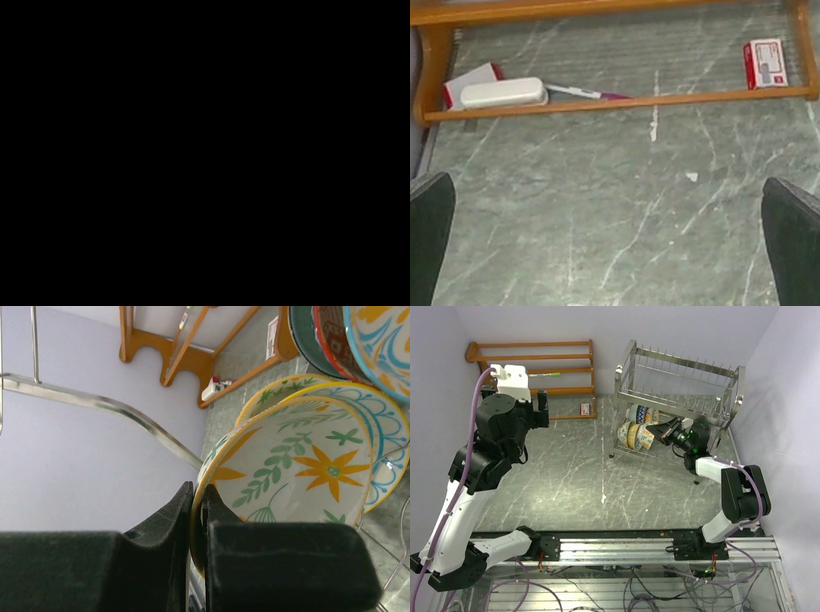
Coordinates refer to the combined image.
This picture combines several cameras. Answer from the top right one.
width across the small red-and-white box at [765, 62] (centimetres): 5
